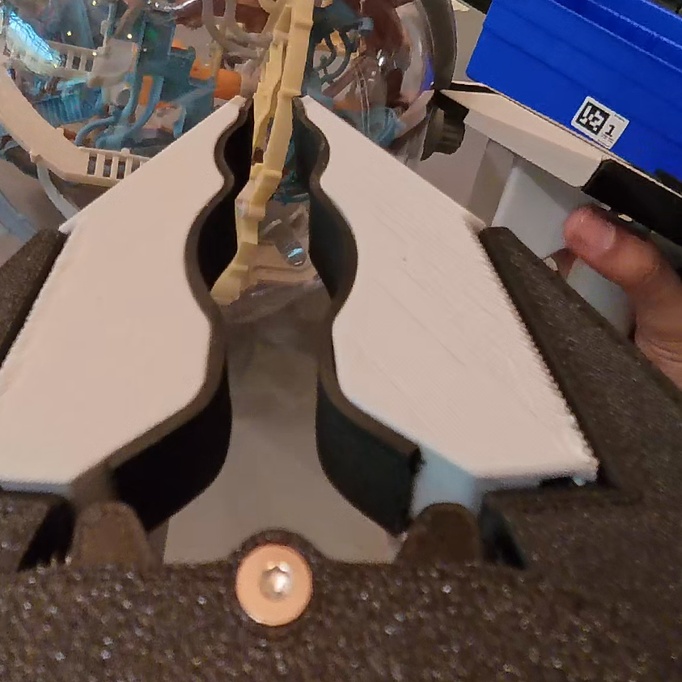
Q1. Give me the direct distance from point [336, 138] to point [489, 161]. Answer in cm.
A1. Approximately 20.3cm

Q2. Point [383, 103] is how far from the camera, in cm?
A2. Approximately 19.9cm

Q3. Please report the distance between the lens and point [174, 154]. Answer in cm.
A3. Approximately 10.6cm

